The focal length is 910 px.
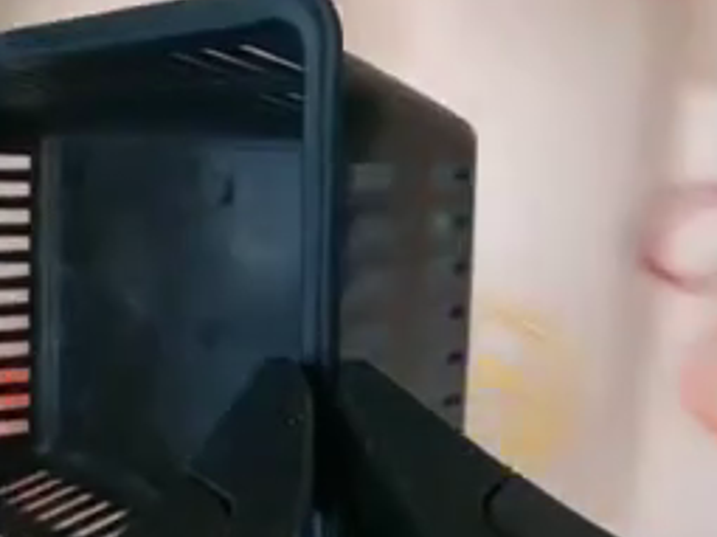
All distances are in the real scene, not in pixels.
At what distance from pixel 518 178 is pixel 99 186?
0.171 m

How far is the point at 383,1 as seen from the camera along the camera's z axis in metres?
0.333

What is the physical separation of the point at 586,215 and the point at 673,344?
0.050 metres

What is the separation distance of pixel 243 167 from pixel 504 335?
0.536ft

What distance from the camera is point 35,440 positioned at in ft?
0.646

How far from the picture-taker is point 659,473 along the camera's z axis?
30.7 centimetres

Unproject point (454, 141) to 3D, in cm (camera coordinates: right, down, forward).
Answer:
(1.5, -2.1, 15.2)

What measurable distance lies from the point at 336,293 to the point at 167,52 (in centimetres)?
4.7

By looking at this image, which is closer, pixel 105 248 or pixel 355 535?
pixel 355 535

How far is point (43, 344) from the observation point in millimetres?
198

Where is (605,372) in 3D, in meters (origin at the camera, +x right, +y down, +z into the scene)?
(0.079, 0.034, 0.312)

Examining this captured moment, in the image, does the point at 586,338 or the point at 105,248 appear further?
the point at 586,338

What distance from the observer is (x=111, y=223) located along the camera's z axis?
190 mm

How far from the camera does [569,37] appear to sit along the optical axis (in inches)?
12.87

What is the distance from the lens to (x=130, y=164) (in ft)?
0.613

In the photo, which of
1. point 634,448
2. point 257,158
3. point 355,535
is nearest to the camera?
point 355,535

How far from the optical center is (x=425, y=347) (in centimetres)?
14.3

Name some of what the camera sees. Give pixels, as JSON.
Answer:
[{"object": "black mesh basket", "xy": [119, 271]}]
